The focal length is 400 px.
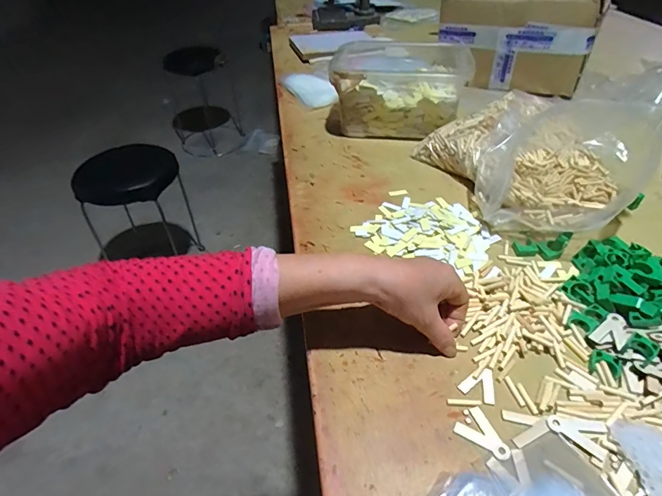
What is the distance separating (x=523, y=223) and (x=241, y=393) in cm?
87.4

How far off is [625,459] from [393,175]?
45.1 cm

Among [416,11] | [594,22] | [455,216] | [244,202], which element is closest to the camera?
[455,216]

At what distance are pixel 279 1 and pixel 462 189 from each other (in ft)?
4.045

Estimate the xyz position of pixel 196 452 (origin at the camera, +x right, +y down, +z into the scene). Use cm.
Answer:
(-34.0, 51.6, 102.2)

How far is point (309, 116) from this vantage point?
2.630ft

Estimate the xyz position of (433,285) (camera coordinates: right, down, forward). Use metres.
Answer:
(0.093, 0.034, 0.366)

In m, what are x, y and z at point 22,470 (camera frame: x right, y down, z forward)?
(-0.714, 0.514, 0.934)

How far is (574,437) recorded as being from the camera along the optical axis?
1.101 feet

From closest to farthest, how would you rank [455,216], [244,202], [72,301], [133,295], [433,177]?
[72,301] → [133,295] → [455,216] → [433,177] → [244,202]

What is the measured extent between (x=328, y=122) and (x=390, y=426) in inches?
22.94

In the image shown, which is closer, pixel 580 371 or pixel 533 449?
pixel 533 449

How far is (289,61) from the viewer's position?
1025mm

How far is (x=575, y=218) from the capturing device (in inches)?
19.94

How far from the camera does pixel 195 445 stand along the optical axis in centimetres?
102.9

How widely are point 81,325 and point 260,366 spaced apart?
900mm

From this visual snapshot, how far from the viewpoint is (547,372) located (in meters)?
0.380

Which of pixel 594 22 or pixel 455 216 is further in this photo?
pixel 594 22

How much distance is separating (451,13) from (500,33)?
0.105m

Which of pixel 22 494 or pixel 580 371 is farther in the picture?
pixel 22 494

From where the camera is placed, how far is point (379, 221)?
550 millimetres

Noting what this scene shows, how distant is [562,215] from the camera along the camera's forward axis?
1.710 feet

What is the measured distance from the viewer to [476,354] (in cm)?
40.0
